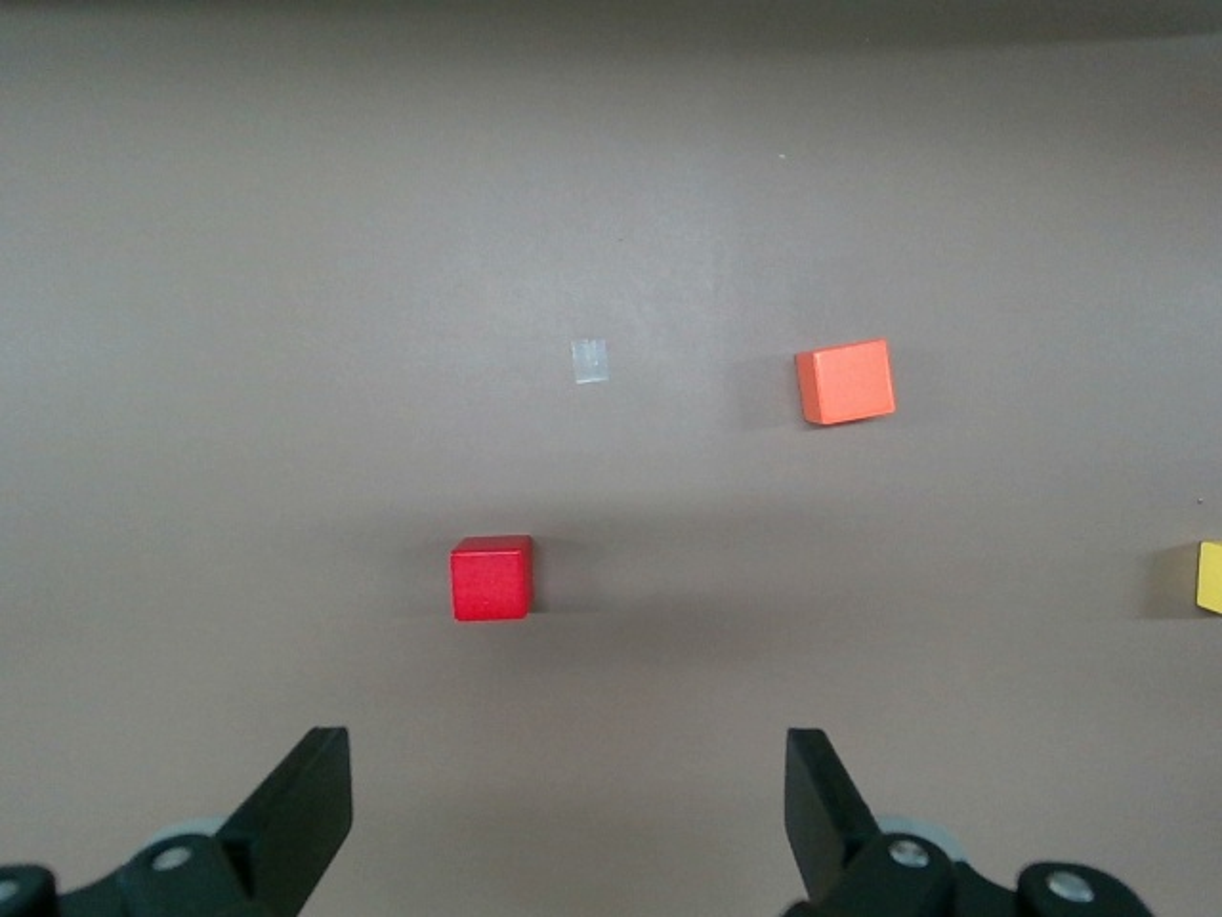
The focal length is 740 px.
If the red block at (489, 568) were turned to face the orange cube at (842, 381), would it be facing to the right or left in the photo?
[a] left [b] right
b
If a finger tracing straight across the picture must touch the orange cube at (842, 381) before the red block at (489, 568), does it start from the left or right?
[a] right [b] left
a
